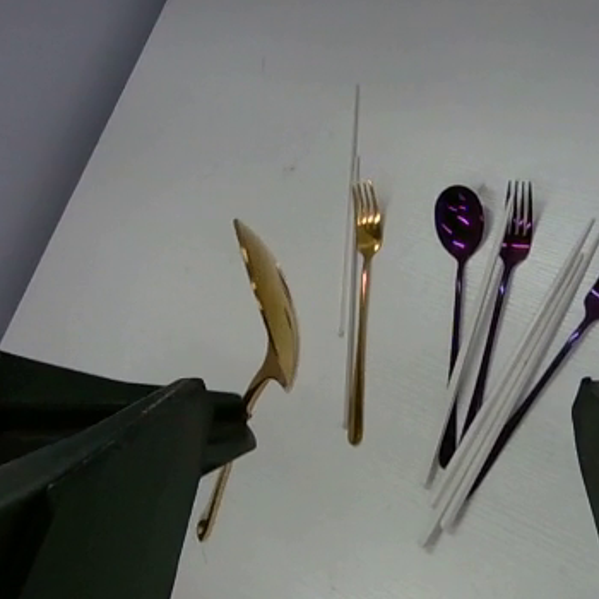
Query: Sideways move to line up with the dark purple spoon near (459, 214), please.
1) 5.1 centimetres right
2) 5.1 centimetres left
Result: 1)
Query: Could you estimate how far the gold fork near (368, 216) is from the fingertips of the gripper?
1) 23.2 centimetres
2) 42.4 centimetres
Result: 2)
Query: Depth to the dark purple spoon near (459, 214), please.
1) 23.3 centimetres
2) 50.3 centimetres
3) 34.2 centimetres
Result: 2)
